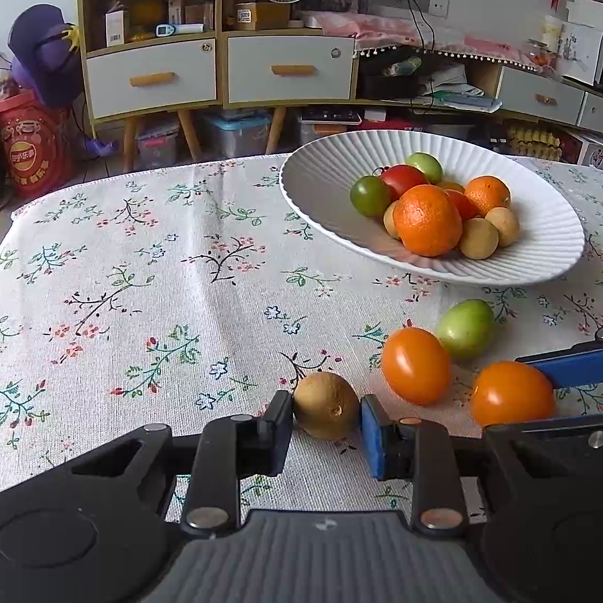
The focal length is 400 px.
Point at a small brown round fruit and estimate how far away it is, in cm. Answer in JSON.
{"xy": [325, 405], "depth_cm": 14.8}
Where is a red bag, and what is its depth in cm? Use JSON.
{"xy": [31, 143], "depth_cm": 84.9}
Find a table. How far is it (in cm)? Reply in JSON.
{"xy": [124, 277], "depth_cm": 22.2}
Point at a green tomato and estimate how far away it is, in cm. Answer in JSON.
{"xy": [466, 327], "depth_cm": 18.2}
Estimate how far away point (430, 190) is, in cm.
20.5
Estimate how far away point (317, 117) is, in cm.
108.9
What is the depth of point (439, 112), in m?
1.16
